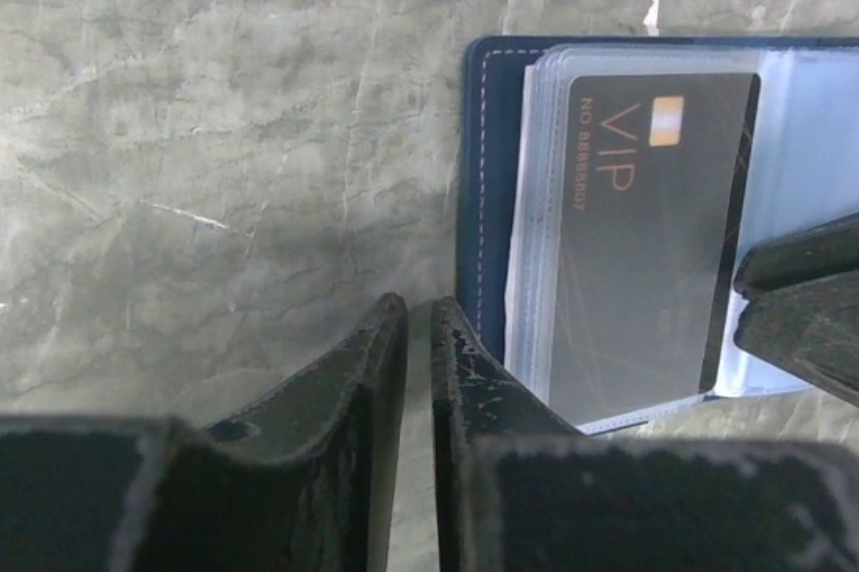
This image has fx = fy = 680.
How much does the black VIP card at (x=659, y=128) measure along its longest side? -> About 8.4 cm.
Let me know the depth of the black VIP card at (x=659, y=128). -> About 15.2 cm.
